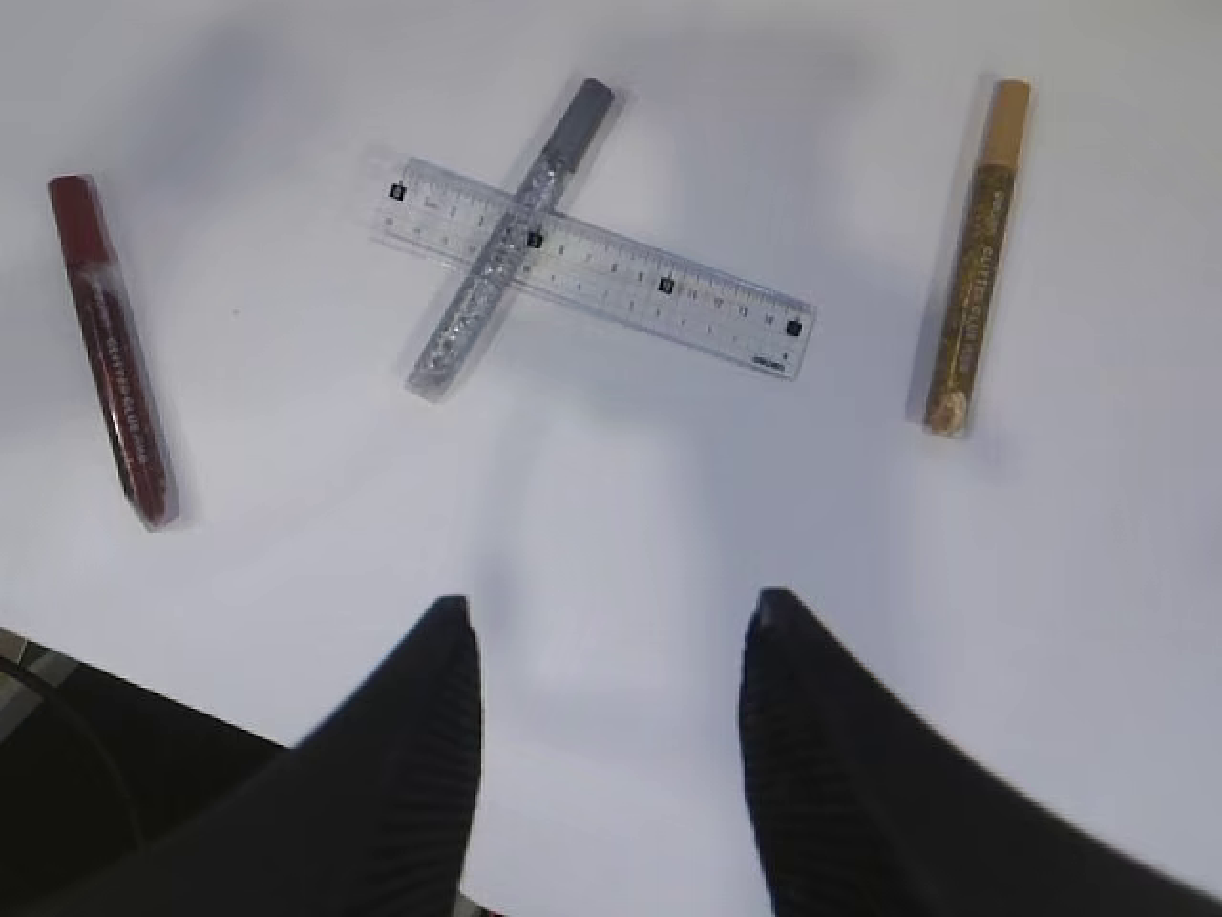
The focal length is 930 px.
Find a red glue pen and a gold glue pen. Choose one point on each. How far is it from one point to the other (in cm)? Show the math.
Red glue pen: at (113, 344), depth ~ 33.5 cm
Gold glue pen: at (978, 251), depth ~ 33.8 cm
Offset in the image plane ~ 31.0 cm
Depth offset = 33.8 - 33.5 = 0.3 cm
Straight-line distance = sqrt(offset in the image plane**2 + depth offset**2) = sqrt(31.0**2 + 0.3**2) = 31.0 cm
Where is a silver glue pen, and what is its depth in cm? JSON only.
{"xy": [510, 237], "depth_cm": 34.3}
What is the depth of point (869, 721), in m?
0.086
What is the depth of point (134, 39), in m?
0.354
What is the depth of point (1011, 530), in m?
0.345
